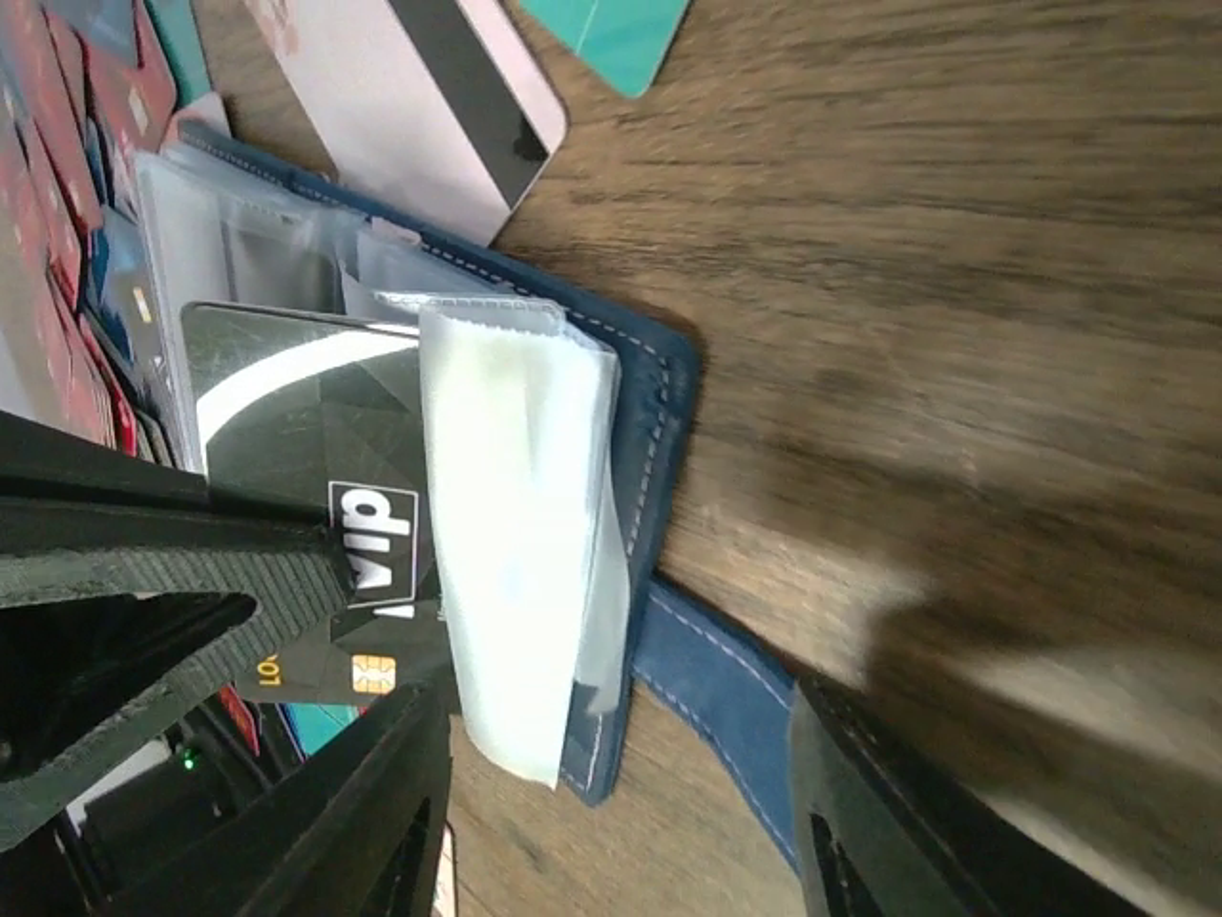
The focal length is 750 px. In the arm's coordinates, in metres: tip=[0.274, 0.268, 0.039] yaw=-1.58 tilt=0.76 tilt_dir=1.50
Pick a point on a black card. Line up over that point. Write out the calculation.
Black card: at (308, 400)
Spot straight below the gripper: (729, 644)
Gap right in the picture ≈ -0.058 m
Gap up in the picture ≈ 0.032 m
Picture right, in the arm's axes = (cos(yaw), sin(yaw)) = (cos(-1.58), sin(-1.58)) = (-0.009, -1.000)
Picture up, in the arm's axes = (-sin(yaw), cos(yaw)) = (1.000, -0.009)
Move = gap right × picture right + gap up × picture up = -0.058 × (-0.009, -1.000) + 0.032 × (1.000, -0.009) = (0.033, 0.058) m
Goal = tip + move = (0.274, 0.268) + (0.033, 0.058) = (0.307, 0.326) m
Distance to move = √(0.033² + 0.058²) = 0.067 m
Lined up already (within 0.02 m)? 0.067 ≥ 0.02, so no
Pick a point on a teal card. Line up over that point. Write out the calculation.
Teal card: at (621, 37)
Spot straight below the gripper: (729, 644)
Gap right in the picture ≈ -0.020 m
Gap up in the picture ≈ 0.081 m
Picture right, in the arm's axes = (cos(yaw), sin(yaw)) = (cos(-1.58), sin(-1.58)) = (-0.009, -1.000)
Picture up, in the arm's axes = (-sin(yaw), cos(yaw)) = (1.000, -0.009)
Move = gap right × picture right + gap up × picture up = -0.020 × (-0.009, -1.000) + 0.081 × (1.000, -0.009) = (0.081, 0.019) m
Goal = tip + move = (0.274, 0.268) + (0.081, 0.019) = (0.355, 0.287) m
Distance to move = √(0.081² + 0.019²) = 0.083 m
Lined up already (within 0.02 m)? 0.083 ≥ 0.02, so no
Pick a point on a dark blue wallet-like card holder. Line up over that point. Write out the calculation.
Dark blue wallet-like card holder: at (659, 362)
Spot straight below the gripper: (729, 644)
Gap right in the picture ≈ -0.012 m
Gap up in the picture ≈ 0.041 m
Picture right, in the arm's axes = (cos(yaw), sin(yaw)) = (cos(-1.58), sin(-1.58)) = (-0.009, -1.000)
Picture up, in the arm's axes = (-sin(yaw), cos(yaw)) = (1.000, -0.009)
Move = gap right × picture right + gap up × picture up = -0.012 × (-0.009, -1.000) + 0.041 × (1.000, -0.009) = (0.041, 0.012) m
Goal = tip + move = (0.274, 0.268) + (0.041, 0.012) = (0.315, 0.280) m
Distance to move = √(0.041² + 0.012²) = 0.043 m
Lined up already (within 0.02 m)? 0.043 ≥ 0.02, so no
